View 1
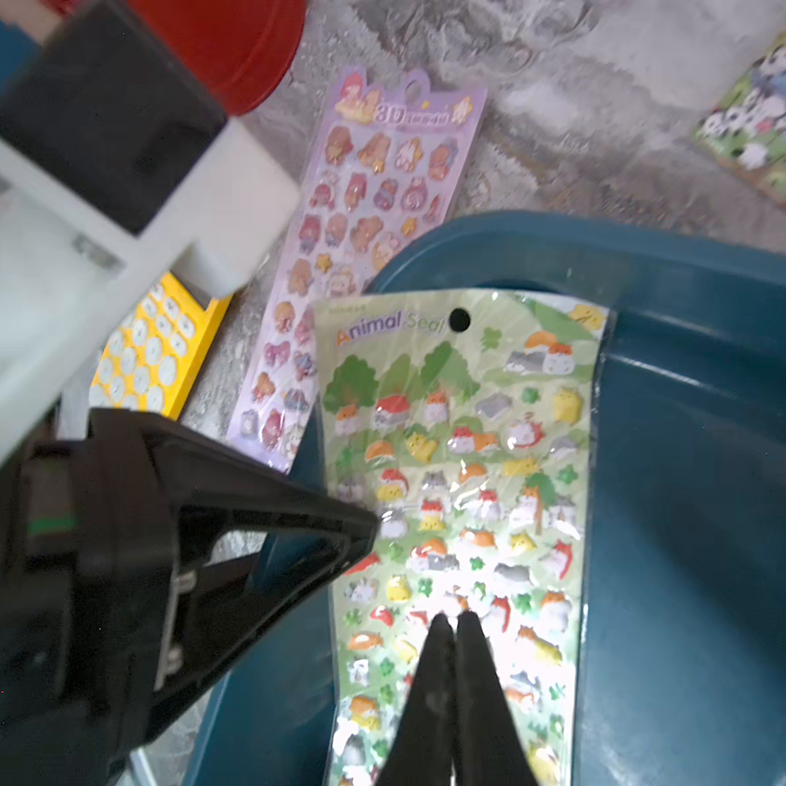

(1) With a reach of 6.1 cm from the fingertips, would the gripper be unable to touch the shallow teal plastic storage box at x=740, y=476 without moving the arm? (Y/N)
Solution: Y.
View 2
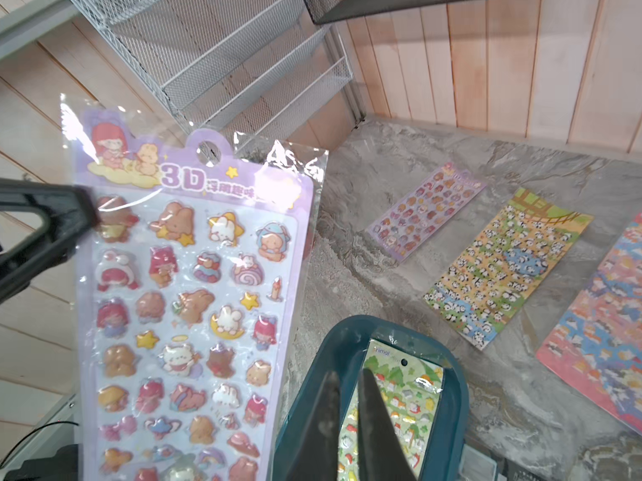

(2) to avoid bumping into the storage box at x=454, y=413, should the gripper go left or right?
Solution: Left.
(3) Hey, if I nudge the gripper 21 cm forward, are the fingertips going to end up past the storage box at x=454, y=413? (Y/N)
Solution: Y.
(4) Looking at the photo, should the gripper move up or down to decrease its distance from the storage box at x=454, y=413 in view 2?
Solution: Down.
